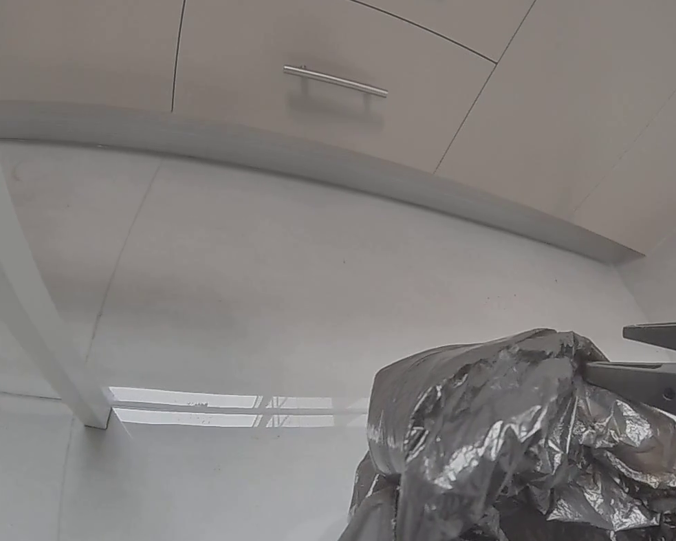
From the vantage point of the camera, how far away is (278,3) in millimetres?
419

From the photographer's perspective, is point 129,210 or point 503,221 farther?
point 503,221

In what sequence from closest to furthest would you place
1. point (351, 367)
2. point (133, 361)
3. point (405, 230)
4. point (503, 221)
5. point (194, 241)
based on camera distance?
point (133, 361) < point (351, 367) < point (194, 241) < point (405, 230) < point (503, 221)

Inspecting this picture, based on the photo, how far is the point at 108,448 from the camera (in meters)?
0.30

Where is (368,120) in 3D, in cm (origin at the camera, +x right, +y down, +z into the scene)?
(4.4, -24.3, 55.7)

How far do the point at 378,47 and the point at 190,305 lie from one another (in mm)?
433

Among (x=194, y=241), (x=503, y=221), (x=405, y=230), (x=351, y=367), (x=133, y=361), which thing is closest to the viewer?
(x=133, y=361)

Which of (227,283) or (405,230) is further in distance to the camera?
(405,230)

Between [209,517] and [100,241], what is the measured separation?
0.39 meters

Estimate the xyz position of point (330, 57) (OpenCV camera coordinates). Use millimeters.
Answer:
(-18, -305, 480)

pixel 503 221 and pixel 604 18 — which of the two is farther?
pixel 503 221

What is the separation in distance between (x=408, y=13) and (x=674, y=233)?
3.152ft

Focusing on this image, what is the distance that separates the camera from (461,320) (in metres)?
0.56

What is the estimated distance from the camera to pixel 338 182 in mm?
711

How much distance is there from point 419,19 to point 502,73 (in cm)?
16.1

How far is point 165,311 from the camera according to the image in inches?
16.62

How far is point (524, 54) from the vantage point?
0.47 metres

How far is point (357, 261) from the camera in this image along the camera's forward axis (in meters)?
0.58

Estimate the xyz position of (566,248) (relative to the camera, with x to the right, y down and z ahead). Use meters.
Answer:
(0.649, -0.077, 0.897)

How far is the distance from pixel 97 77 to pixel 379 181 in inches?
20.65

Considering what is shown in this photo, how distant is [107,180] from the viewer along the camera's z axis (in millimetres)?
544

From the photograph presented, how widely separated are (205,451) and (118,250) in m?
0.30

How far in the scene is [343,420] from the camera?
1.275 ft
